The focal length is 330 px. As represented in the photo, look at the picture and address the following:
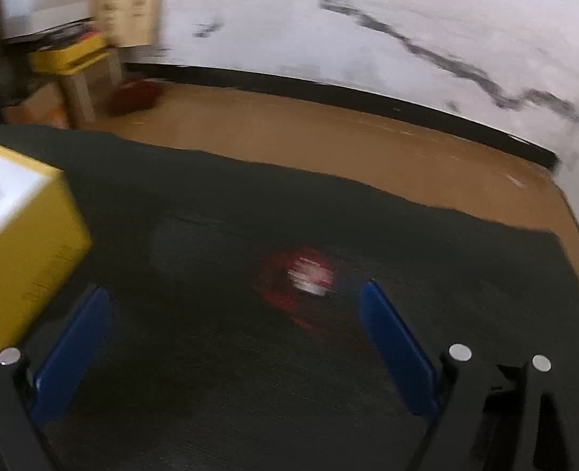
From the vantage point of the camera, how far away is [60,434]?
7.39 inches

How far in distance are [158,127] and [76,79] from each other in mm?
426

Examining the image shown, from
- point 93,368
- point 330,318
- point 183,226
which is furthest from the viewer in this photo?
point 183,226

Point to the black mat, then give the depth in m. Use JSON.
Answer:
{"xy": [235, 382], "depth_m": 0.254}

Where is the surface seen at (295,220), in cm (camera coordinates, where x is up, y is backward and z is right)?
(1.7, -38.0, 0.7)

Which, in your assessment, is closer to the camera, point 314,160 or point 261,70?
point 314,160

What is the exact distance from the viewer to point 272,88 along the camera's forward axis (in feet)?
4.851

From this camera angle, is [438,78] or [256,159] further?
[438,78]

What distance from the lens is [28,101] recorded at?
83.3cm

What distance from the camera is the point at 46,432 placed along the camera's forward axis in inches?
7.25

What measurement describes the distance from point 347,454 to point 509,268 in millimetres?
311

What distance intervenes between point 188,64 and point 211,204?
140.9 centimetres

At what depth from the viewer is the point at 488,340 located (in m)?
0.299

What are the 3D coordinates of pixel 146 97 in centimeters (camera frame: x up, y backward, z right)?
(63.5, -130.5, -65.3)

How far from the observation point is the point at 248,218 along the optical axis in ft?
1.226

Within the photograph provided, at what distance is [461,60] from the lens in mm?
1185

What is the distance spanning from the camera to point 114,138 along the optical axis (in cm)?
45.0

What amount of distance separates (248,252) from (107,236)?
6.43 inches
